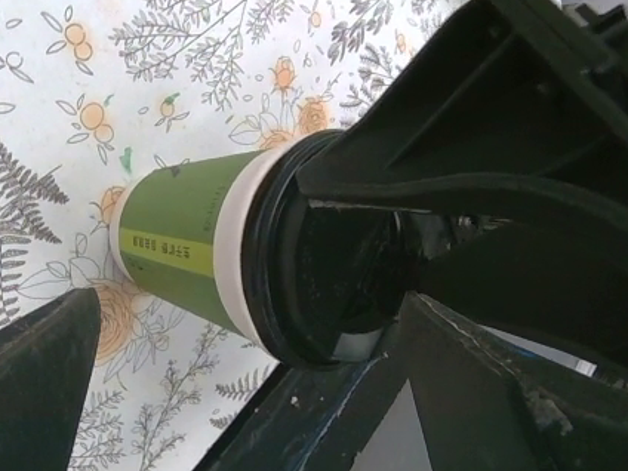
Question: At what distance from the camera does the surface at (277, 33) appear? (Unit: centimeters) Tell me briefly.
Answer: In camera coordinates, the surface at (277, 33) has a depth of 34.8 centimeters.

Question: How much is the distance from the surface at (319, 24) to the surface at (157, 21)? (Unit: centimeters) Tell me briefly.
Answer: The estimated distance from the surface at (157, 21) to the surface at (319, 24) is 12.6 centimeters.

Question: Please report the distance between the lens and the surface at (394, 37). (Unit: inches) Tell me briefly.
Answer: Along the camera's viewing axis, the surface at (394, 37) is 17.4 inches out.

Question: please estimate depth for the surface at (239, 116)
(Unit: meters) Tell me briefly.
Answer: The camera sees the surface at (239, 116) at a depth of 0.332 meters.

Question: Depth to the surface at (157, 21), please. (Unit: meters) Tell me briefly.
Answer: The z-distance from the camera to the surface at (157, 21) is 0.284 meters.

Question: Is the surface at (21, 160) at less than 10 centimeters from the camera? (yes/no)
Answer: no

